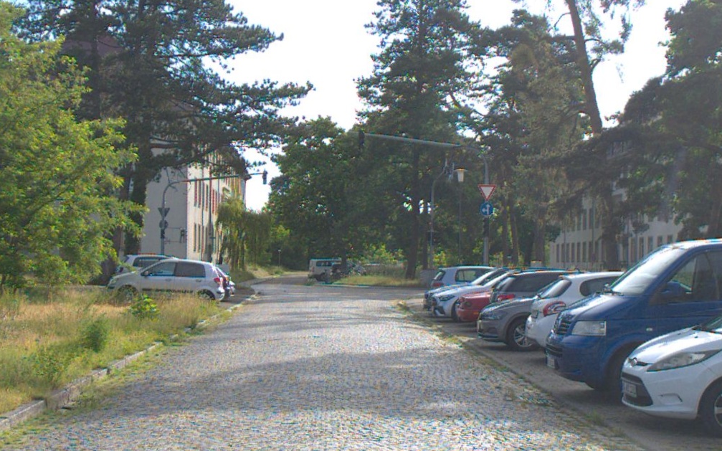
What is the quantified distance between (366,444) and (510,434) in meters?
1.71

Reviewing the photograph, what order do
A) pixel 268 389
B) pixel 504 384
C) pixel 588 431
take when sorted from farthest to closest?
pixel 504 384 > pixel 268 389 > pixel 588 431

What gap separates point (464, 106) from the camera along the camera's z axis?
77644 mm

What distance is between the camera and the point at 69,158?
35.0m

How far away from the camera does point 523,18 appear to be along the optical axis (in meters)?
80.9

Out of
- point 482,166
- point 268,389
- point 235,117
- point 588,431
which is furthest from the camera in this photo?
point 482,166

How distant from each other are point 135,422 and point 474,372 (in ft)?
23.3

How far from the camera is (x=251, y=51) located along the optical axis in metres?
59.3

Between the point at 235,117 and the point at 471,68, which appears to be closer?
the point at 235,117

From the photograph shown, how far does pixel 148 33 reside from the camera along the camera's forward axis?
52358mm

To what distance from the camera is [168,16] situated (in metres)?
59.6

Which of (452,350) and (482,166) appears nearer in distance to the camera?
(452,350)

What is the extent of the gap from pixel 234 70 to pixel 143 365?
1725 inches

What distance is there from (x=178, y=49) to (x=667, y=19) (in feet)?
98.8

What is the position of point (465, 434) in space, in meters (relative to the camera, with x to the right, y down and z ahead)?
(0.99, 1.89, 10.99)

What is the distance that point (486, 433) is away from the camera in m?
11.0

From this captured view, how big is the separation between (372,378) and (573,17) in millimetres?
44314

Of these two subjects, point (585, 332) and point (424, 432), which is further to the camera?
point (585, 332)

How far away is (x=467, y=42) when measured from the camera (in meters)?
79.5

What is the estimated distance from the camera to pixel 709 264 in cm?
1565

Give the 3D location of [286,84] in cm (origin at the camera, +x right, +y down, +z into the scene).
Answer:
(-382, -682, 5907)

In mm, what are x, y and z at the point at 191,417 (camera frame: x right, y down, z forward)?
(-1685, 1830, 11448)

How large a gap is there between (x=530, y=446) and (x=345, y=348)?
10252 mm
